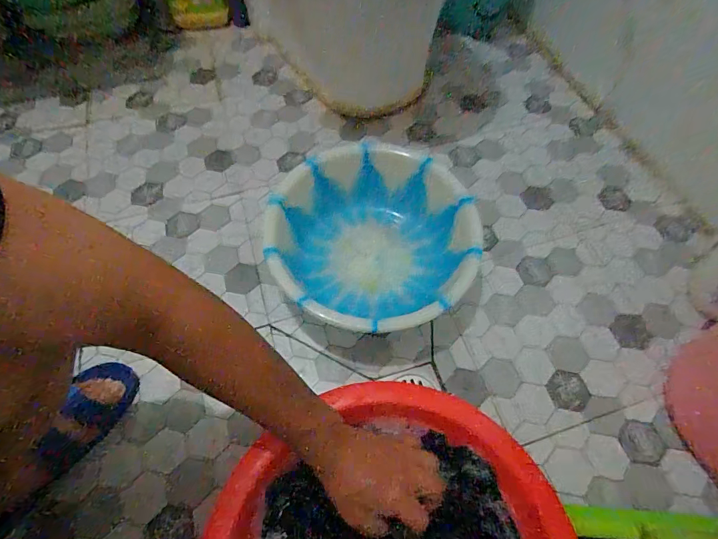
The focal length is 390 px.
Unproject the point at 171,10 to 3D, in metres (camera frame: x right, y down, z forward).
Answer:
(-0.499, -0.689, 1.029)

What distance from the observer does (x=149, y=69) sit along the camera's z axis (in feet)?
3.192

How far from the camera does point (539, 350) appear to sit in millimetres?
636

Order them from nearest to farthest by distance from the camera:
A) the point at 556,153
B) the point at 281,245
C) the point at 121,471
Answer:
1. the point at 121,471
2. the point at 281,245
3. the point at 556,153

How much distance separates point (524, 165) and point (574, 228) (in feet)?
0.570

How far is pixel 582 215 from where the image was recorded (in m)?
0.770

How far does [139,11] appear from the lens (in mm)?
959

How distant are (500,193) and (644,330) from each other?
0.350m

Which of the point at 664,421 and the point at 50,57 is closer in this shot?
the point at 664,421

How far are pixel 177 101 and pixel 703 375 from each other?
116.3 cm

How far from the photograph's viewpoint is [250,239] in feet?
2.431

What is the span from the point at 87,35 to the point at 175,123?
29.5cm

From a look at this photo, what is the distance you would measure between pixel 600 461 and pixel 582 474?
0.035 m

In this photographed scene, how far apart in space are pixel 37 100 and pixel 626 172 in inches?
51.52

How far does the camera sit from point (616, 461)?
21.82 inches

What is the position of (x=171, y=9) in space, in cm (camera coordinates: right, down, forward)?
(-49.0, -68.3, 101.4)

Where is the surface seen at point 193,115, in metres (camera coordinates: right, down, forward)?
(-0.386, -0.361, 0.904)

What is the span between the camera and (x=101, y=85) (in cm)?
93.5

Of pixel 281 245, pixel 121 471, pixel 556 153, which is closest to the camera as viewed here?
pixel 121 471

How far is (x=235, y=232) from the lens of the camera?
2.474ft

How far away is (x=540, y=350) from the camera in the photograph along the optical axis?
63.5cm

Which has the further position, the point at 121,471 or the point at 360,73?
the point at 360,73

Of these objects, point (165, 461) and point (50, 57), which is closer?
point (165, 461)
